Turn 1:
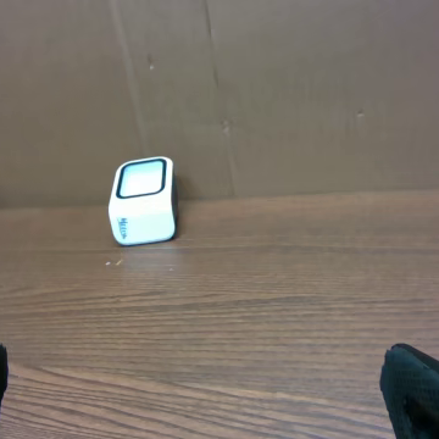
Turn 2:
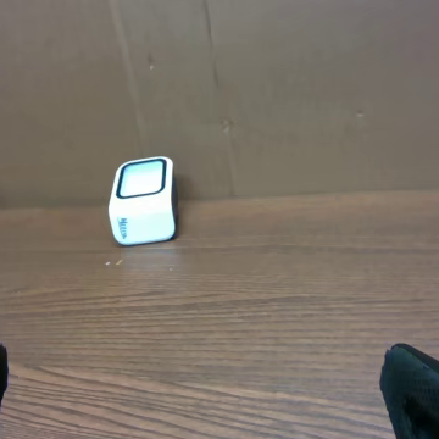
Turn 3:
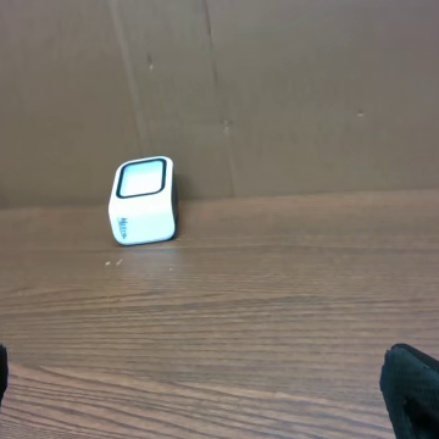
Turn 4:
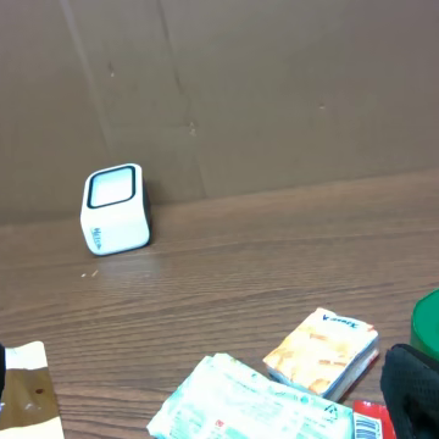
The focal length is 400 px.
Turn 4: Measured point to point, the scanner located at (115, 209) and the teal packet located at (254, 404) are 34.4 centimetres apart.
